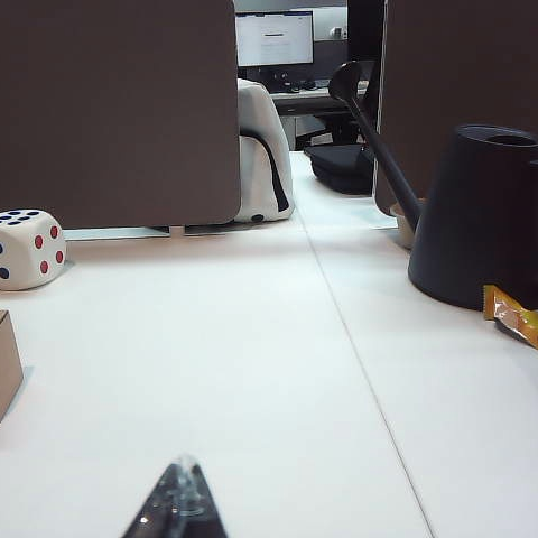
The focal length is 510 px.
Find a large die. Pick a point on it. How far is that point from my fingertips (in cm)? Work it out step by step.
Where the fingertips would meet: pixel (184, 465), depth ≈ 9.6 cm
Large die: pixel (19, 243), depth ≈ 59.9 cm
Ahead = object depth - fingertip depth = 59.9 - 9.6 = 50.3 cm
Right of the fingertips ≈ -24.0 cm
Down from the fingertips ≈ -6.5 cm
Distance = √(ahead² + right² + down²) = √(50.3² + (-24.0)² + (-6.5)²) = 56.1 cm
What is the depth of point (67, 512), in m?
0.31
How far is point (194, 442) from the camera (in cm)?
36.5
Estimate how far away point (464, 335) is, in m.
0.49
